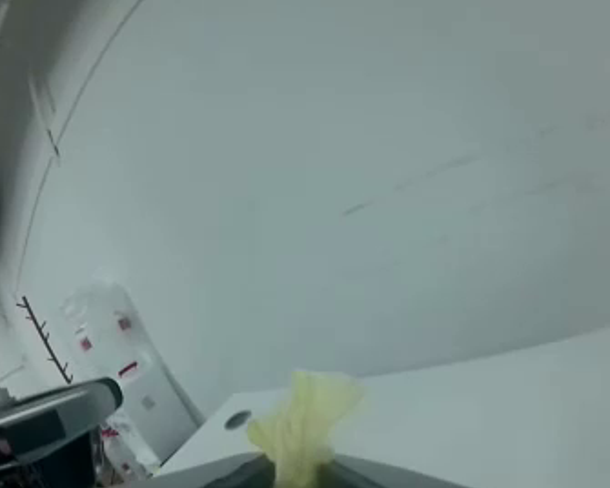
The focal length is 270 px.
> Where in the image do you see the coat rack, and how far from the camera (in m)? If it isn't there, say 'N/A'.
(x=44, y=334), 1.63 m
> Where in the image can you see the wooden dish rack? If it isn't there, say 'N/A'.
N/A
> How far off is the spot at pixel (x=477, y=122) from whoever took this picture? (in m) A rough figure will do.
The photo places the spot at pixel (x=477, y=122) at a depth of 0.55 m.
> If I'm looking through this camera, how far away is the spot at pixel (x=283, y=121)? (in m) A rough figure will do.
Judging by eye, the spot at pixel (x=283, y=121) is 0.74 m from the camera.
